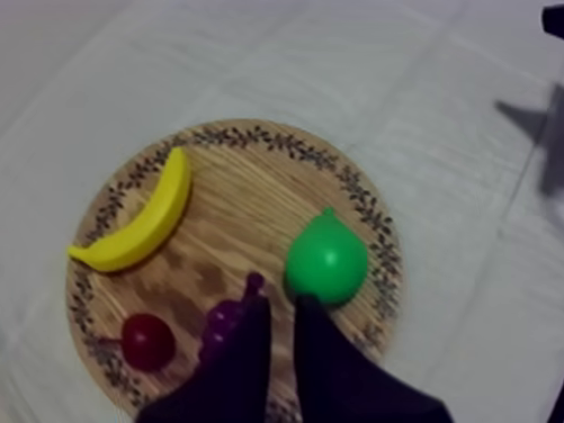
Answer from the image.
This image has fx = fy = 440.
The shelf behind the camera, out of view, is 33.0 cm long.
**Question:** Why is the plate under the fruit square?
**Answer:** It isn't square; it's round.

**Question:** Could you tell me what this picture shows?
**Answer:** A round wooden plate with a patterned rim holds several toy-like fruits on a pale surface, with dark gripper fingers reaching in from the bottom.

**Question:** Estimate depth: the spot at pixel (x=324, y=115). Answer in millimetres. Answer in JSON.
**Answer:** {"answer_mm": 478}

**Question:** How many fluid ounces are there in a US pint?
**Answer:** 16 fluid ounces

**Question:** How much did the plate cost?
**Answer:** The photo can't tell me that.

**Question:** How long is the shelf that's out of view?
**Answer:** The shelf is 33.0 cm long.

